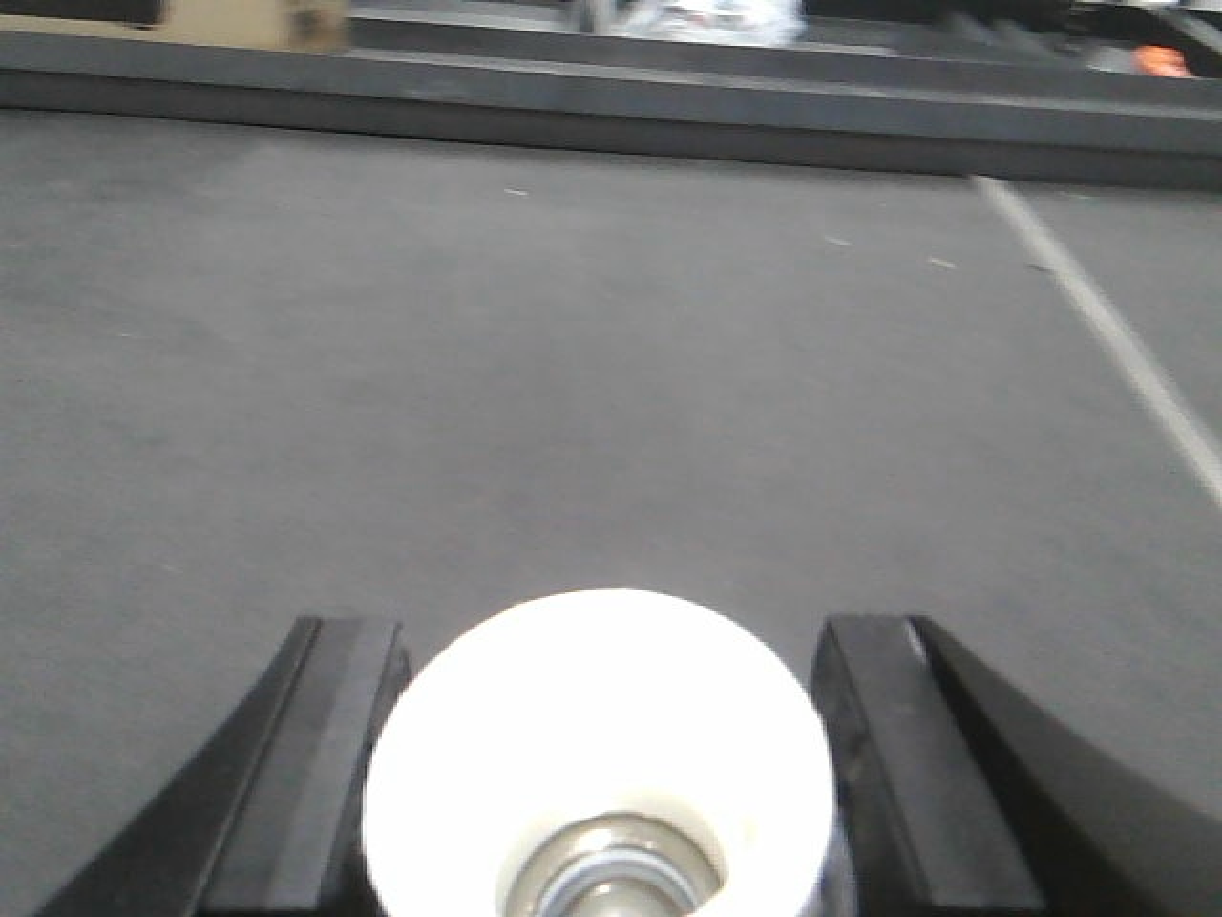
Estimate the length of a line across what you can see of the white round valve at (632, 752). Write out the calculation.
Physical size: about 4.7 cm
Endpoints: (373, 752), (829, 752)
Apparent size = 829 - 373 = 456 px
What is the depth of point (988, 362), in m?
0.733
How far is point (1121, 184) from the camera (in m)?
1.049
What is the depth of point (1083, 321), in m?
0.793
